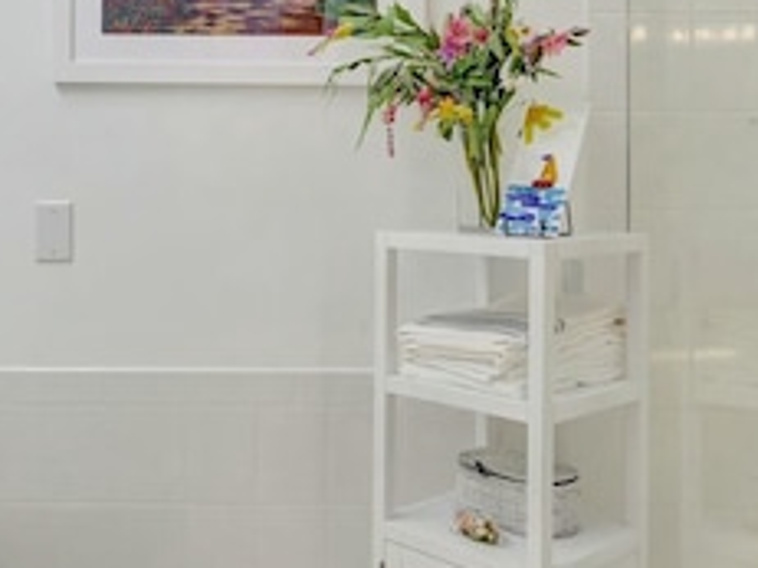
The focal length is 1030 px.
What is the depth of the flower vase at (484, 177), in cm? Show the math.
Edges: (478, 117), (493, 228)
Physical size ≈ 19.5 cm
Apparent size = sqrt((493 - 478)^2 + (228 - 117)^2) = 112 px
Depth = focal length * physical size / apparent size = 1030 * 19.5 / 112 = 179.3 cm
